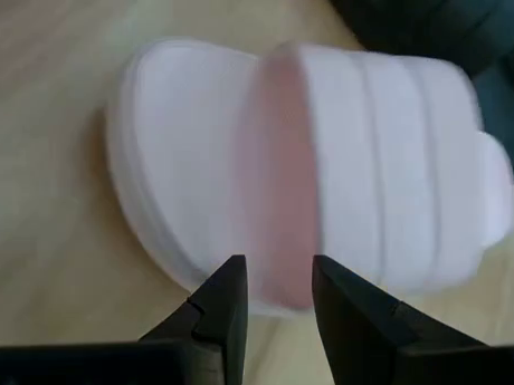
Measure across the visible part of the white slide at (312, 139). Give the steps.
Actual size ≈ 8.2 cm
Opposite edges: (305, 311), (316, 45)
Size in pixels = sqrt((316 - 305)^2 + (311 - 45)^2) = 266 px
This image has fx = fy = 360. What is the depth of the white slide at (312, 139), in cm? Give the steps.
Depth = focal length * actual size / size in pixels = 360 * 8.2 / 266 = 11.1 cm
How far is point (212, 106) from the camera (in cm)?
11.3
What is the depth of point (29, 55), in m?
0.108
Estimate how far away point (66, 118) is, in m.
0.112
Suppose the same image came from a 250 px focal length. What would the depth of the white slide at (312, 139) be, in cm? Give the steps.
Depth = focal length * actual size / size in pixels = 250 * 8.2 / 266 = 7.7 cm
